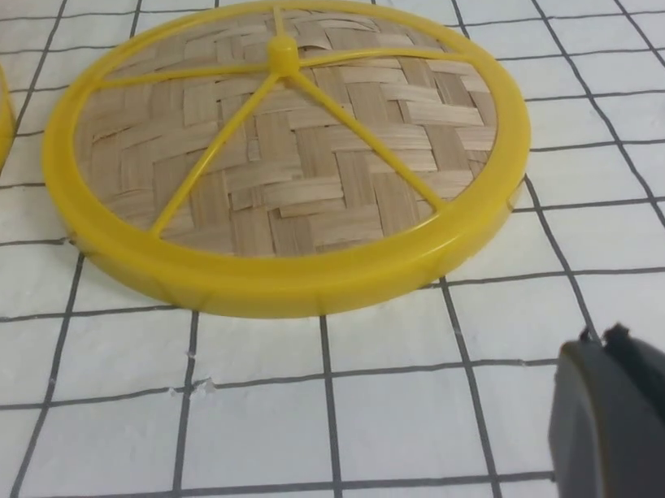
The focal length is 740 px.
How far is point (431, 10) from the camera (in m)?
0.441
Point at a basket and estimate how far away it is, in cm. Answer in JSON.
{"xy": [286, 149], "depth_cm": 30.3}
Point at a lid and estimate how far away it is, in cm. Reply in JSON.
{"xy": [243, 98], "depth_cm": 32.4}
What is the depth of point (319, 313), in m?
0.276
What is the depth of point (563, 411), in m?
0.101
